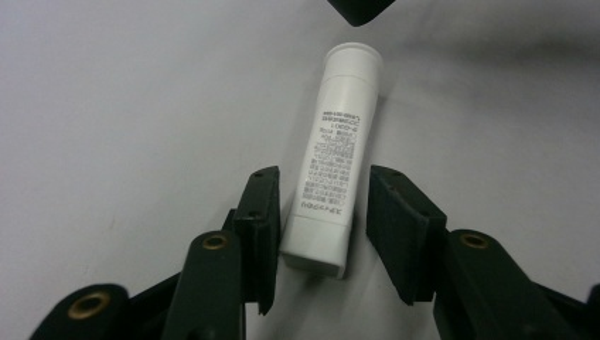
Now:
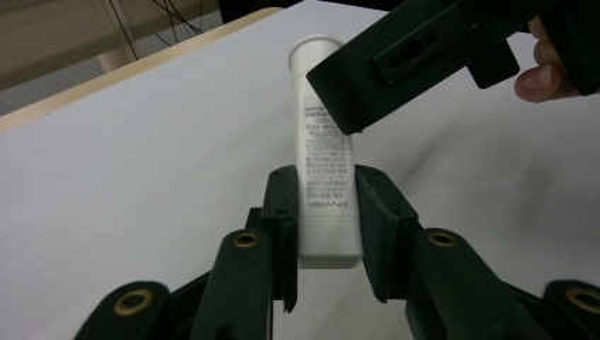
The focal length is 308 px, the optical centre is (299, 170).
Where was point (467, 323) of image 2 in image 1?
on the gripper
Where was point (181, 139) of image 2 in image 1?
[33, 114]
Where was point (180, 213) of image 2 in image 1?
[35, 257]
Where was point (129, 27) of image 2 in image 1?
out of view
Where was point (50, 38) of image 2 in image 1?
out of view
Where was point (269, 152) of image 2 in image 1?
[184, 121]
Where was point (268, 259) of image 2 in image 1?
on the gripper
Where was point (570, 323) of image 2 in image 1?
on the gripper
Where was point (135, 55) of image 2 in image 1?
out of view
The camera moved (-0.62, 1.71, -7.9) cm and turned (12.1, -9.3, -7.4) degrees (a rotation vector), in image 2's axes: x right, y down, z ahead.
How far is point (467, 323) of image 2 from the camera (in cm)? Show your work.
Same point in image 1: it moves with the camera, so can't triangulate
Depth ≈ 4.8 cm
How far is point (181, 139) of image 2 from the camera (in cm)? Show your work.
Same point in image 1: (33, 114)
Lens distortion: small
With the camera's turn undone = (33, 114) rotated by (-12.1, 9.3, 7.4) degrees = (119, 156)
Disparity in x = 119 − 181 = -62 px
Pixels from centre = 119 − 299 = -180 px
Depth = (focal length × move right − pixels from centre × move ahead) / disparity = (308 × (-0.62) − (-180) × (-7.9)) / (-62) = (-190.96 − 1422) / (-62) = -1612.96 / (-62) = 26.0 cm
